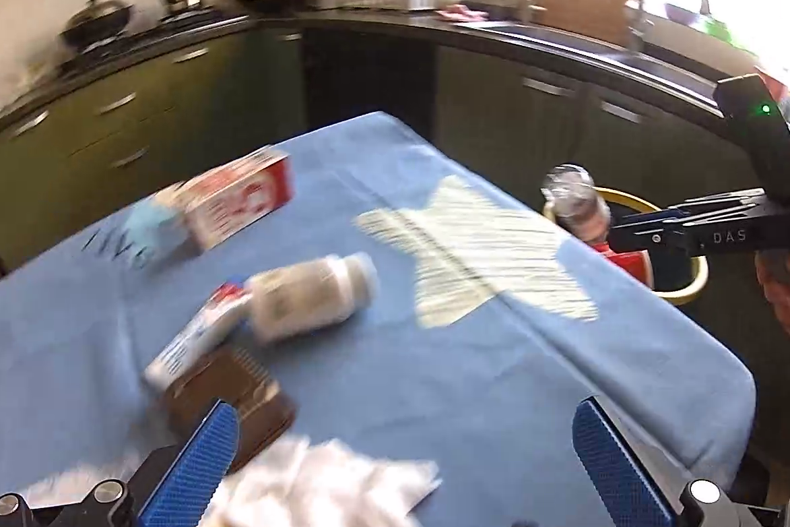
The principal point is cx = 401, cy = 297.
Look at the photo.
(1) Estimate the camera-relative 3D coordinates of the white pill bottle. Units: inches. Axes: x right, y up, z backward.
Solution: (-2.3, -0.1, -10.9)
